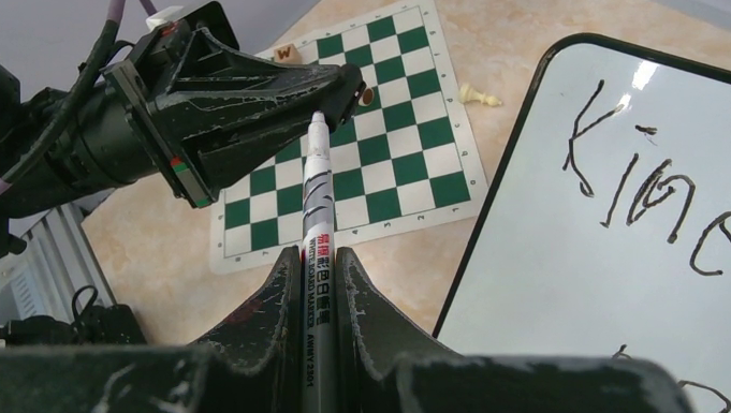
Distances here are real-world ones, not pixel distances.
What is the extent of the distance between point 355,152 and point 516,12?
0.862 feet

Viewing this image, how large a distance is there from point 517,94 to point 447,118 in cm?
8.1

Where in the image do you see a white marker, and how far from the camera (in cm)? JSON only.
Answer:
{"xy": [316, 202], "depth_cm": 14.8}

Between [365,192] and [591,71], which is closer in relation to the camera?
[591,71]

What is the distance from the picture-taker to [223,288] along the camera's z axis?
541 mm

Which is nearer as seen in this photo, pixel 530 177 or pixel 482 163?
pixel 530 177

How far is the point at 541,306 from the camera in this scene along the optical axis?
1.092 ft

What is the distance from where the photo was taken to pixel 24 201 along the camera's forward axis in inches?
9.65

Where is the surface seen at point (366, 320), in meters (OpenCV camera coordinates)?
(0.000, 0.022, 0.089)

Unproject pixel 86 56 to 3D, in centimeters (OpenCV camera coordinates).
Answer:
(-36.4, -19.6, 57.5)

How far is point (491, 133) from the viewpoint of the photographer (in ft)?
1.70

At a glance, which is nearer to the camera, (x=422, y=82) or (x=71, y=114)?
(x=71, y=114)

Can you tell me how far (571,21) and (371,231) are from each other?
334mm

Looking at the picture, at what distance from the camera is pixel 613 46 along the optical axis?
10.11 inches

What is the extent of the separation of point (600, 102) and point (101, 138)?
27.2 centimetres

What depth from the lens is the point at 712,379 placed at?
277mm

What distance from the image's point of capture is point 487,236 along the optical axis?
0.34 meters

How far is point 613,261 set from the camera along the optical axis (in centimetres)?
29.2
